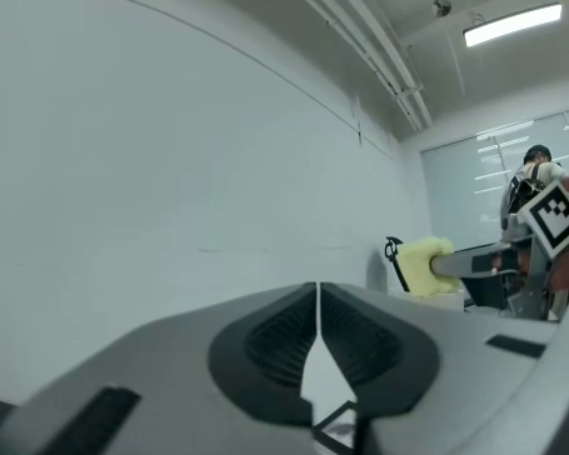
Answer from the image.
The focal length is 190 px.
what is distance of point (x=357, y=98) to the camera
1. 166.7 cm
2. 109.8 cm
1. 166.7 cm

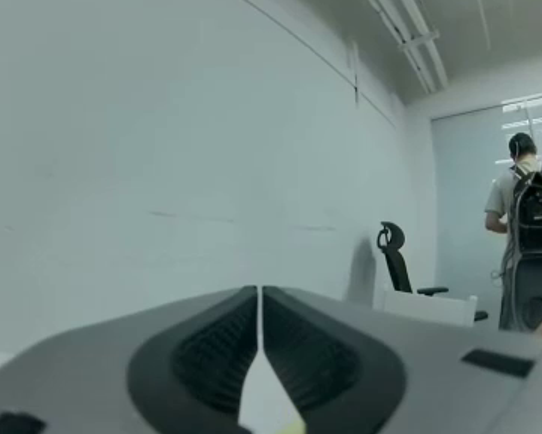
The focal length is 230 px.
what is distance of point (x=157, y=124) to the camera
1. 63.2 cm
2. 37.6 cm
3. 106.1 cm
1. 63.2 cm

